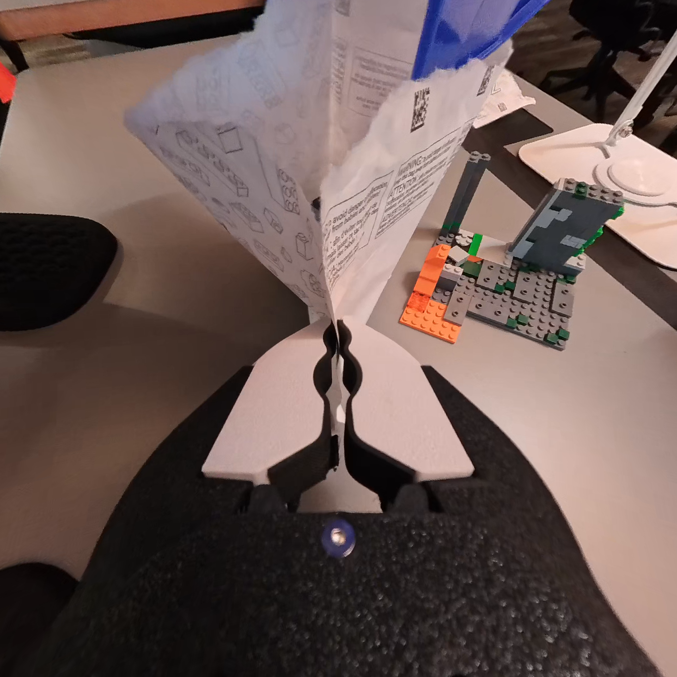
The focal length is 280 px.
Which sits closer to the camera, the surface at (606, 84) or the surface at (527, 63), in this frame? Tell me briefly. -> The surface at (606, 84) is closer.
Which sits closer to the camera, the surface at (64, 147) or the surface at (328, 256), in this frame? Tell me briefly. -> The surface at (328, 256) is closer.
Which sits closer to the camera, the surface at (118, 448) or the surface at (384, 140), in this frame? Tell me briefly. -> The surface at (384, 140) is closer.
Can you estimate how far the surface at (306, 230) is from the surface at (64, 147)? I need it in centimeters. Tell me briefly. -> My estimate is 50.6 centimeters.
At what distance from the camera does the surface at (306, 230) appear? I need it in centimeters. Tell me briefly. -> The surface at (306, 230) sits about 8.6 centimeters away.
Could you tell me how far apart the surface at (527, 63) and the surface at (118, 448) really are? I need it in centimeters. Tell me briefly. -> About 328.7 centimeters.
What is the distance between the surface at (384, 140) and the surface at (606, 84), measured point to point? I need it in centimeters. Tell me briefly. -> It's about 255.8 centimeters.
